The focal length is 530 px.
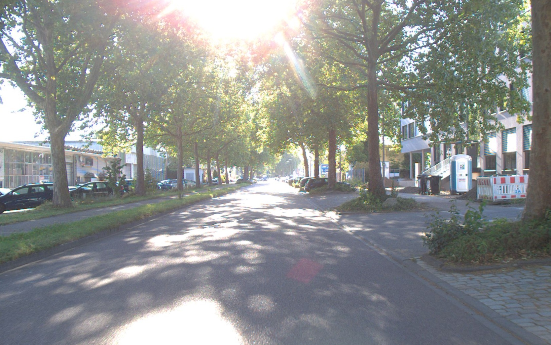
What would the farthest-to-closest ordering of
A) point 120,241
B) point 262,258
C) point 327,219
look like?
point 327,219, point 120,241, point 262,258

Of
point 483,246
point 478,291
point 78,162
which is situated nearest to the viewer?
point 478,291

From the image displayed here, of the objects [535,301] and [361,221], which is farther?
[361,221]

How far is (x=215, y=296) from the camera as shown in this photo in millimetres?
6872

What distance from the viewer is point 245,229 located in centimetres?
1587

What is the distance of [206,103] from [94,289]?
35465 millimetres

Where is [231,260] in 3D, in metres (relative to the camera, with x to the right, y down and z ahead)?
(-0.84, 1.57, 10.05)

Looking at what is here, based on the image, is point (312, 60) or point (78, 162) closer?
point (312, 60)

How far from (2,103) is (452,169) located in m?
24.2

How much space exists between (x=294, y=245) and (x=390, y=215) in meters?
9.55

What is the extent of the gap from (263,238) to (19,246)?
18.3 ft

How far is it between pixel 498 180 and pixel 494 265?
1457cm

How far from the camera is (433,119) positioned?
27702 mm

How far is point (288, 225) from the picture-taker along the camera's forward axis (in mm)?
17696

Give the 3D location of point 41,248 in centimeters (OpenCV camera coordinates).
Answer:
(-510, 157, 1175)

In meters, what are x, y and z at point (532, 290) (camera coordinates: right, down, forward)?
(3.29, 1.44, 6.74)

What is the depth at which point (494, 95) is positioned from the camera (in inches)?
904

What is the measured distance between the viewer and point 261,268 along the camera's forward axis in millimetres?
9062

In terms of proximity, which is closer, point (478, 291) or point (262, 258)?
point (478, 291)

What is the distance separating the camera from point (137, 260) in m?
10.3

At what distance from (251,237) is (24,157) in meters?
46.1

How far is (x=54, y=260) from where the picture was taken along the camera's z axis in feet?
36.0

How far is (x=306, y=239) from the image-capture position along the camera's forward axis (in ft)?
44.8
